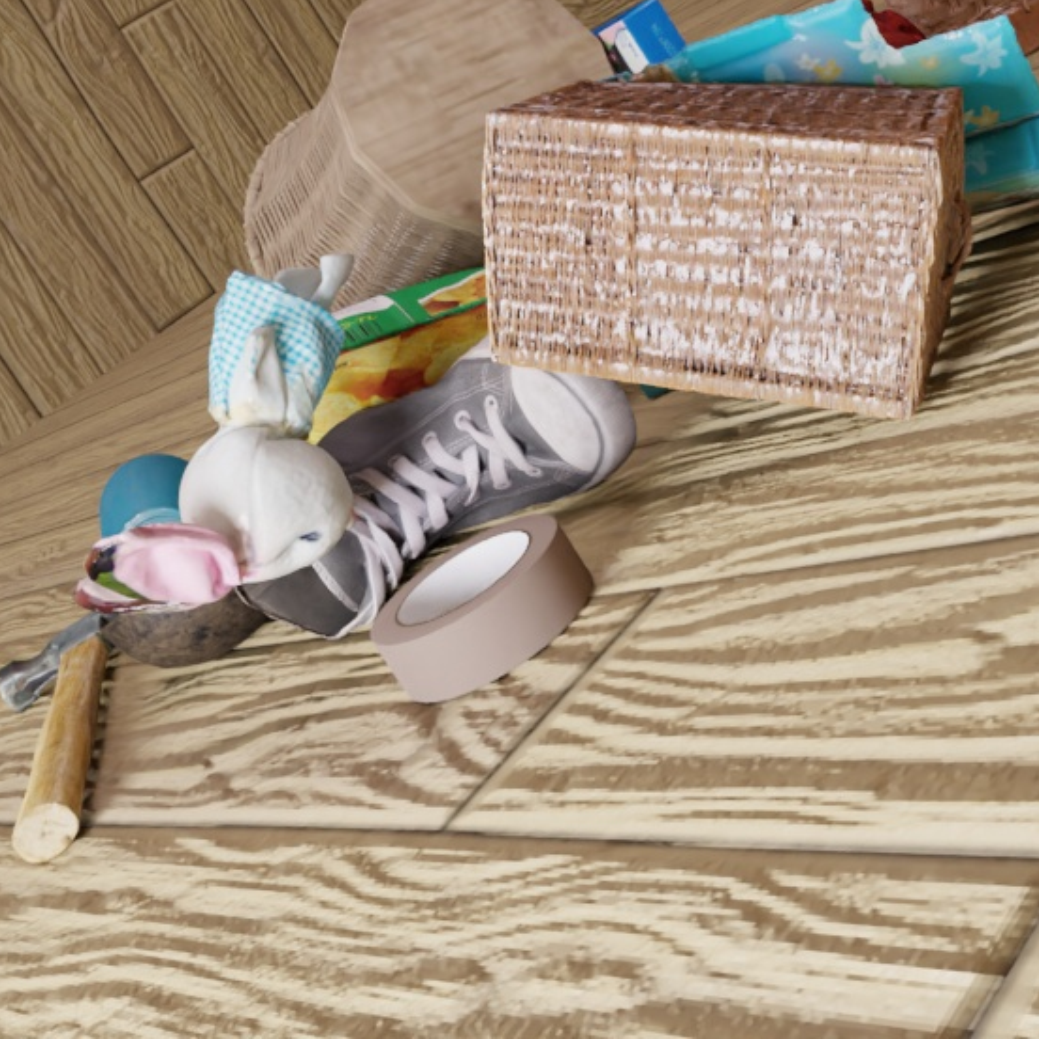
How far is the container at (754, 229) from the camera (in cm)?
74.2
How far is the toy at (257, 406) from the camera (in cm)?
80.9
